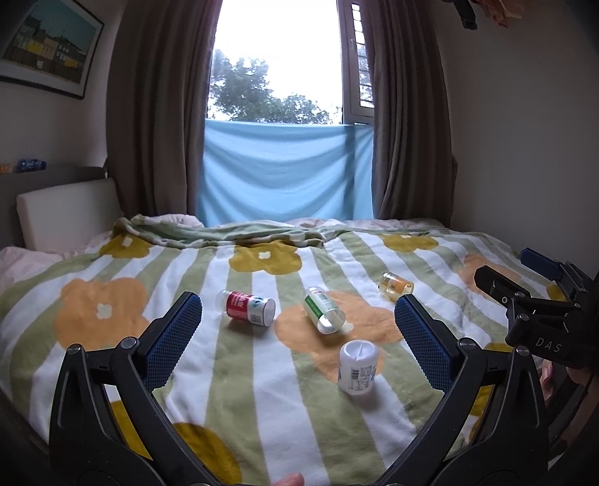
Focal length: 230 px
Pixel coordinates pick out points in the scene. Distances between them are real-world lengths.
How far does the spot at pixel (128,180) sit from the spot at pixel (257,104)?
85.2 centimeters
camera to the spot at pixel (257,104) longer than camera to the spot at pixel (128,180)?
yes
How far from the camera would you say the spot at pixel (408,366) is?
31.9 centimeters
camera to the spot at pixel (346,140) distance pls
135.1 centimeters
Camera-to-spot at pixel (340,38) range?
116.9 centimeters
